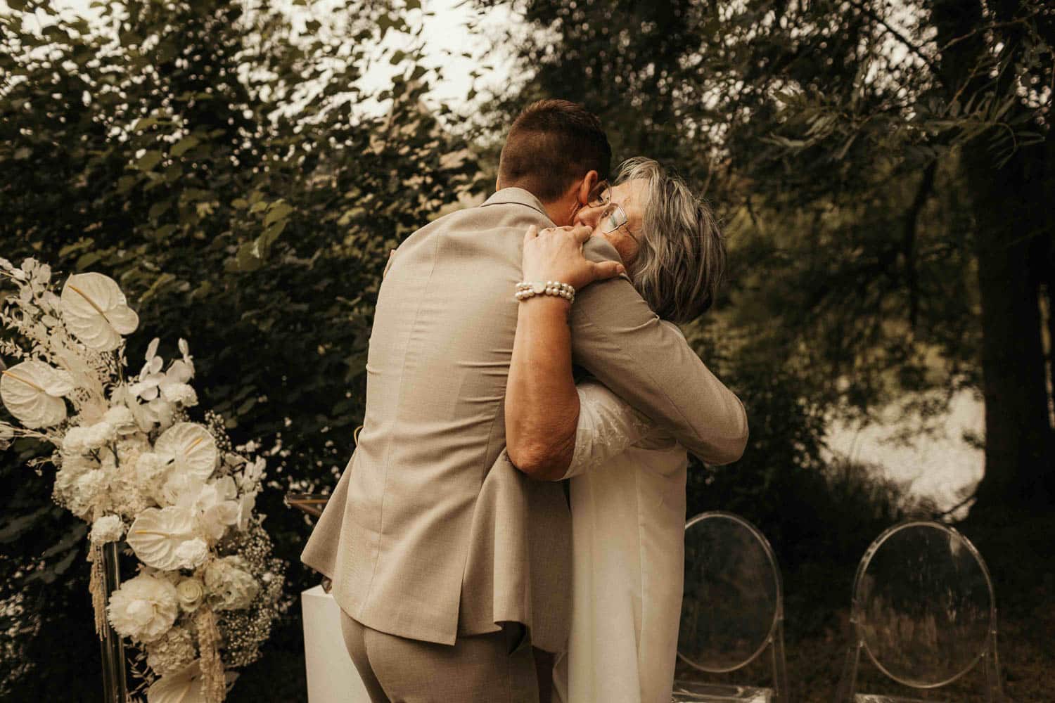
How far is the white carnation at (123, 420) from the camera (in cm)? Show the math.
Endpoints: (103, 420), (135, 420)
True size ≈ 8.3 cm
Size in the image = 135 - 103 = 32 px
Focal length ≈ 900 px
Distance = focal length · true size / size in the image = 900 · 8.3 / 32 = 233.4 cm
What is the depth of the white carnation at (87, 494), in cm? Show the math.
Endpoints: (95, 469), (82, 518)
True size ≈ 13.1 cm
Size in the image = √((95 - 82)² + (518 - 469)²) = 51 px
Distance = focal length · true size / size in the image = 900 · 13.1 / 51 = 231.2 cm
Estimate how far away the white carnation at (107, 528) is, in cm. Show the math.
Endpoints: (90, 530), (126, 530)
True size ≈ 9.0 cm
Size in the image = 126 - 90 = 36 px
Distance = focal length · true size / size in the image = 900 · 9.0 / 36 = 225.0 cm
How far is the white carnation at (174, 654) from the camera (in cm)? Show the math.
Endpoints: (149, 666), (191, 635)
True size ≈ 13.5 cm
Size in the image = √((191 - 149)² + (666 - 635)²) = 52 px
Distance = focal length · true size / size in the image = 900 · 13.5 / 52 = 233.7 cm
